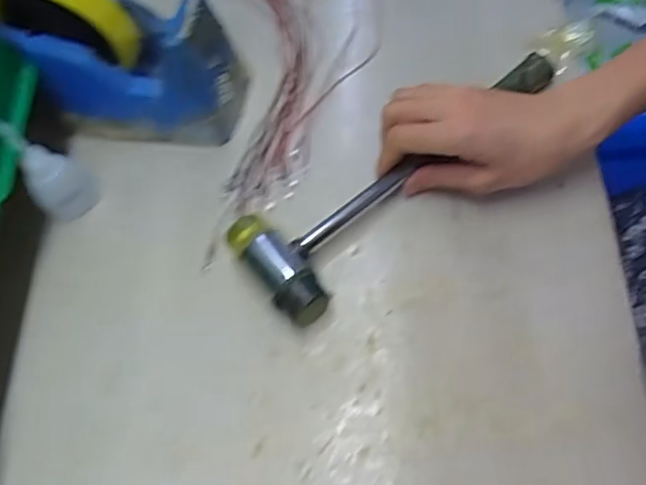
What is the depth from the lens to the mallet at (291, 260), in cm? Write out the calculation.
Opposite edges: (278, 310), (537, 50)
Actual size across the view: about 25.4 cm
Apparent size = sqrt((537 - 278)^2 + (310 - 50)^2) = 367 px
Focal length: about 600 px
Distance from the camera = focal length * actual size / apparent size = 600 * 25.4 / 367 = 41.5 cm
